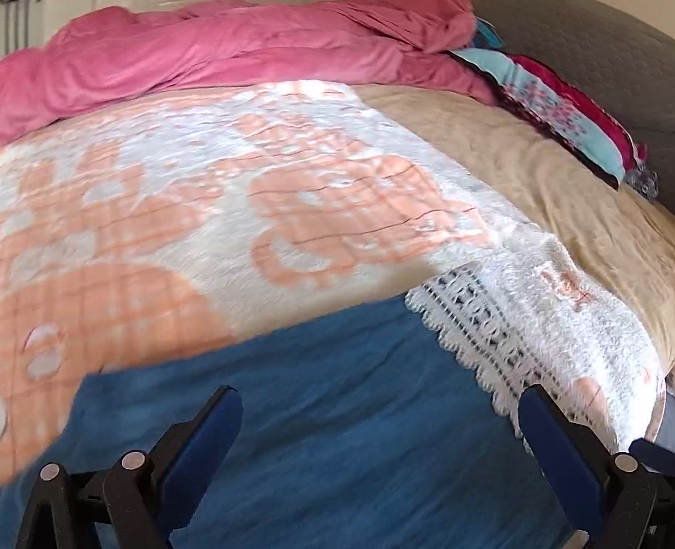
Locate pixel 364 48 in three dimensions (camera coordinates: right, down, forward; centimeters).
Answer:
(5.0, -56.4, 71.6)

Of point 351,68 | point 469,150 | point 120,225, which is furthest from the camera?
point 351,68

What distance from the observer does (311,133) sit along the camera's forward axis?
0.44m

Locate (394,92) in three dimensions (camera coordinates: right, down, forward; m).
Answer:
(0.122, -0.429, 0.715)

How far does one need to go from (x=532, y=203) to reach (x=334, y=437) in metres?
0.43

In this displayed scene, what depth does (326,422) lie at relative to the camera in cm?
17.1

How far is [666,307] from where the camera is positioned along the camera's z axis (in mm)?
306

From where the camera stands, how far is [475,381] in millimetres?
198

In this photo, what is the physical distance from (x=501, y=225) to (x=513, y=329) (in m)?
0.18

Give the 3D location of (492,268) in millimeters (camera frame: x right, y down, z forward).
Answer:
(146, -7, 301)

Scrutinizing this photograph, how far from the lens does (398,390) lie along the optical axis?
7.55 inches

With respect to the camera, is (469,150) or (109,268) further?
(469,150)

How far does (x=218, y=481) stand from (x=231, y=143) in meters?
0.38

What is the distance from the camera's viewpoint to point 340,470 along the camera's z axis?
0.15 m

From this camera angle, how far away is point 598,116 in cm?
67.3

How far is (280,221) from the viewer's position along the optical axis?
30.6 centimetres

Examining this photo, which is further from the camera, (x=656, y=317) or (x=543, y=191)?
(x=543, y=191)

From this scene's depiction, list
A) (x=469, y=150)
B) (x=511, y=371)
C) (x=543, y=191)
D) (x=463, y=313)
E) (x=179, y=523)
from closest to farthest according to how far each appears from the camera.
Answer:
(x=179, y=523) → (x=511, y=371) → (x=463, y=313) → (x=543, y=191) → (x=469, y=150)

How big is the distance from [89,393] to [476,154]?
1.918 feet

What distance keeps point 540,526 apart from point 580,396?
0.367 ft

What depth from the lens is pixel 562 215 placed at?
42.3 cm

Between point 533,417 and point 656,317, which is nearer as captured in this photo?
point 533,417

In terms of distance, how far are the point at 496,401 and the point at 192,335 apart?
203mm
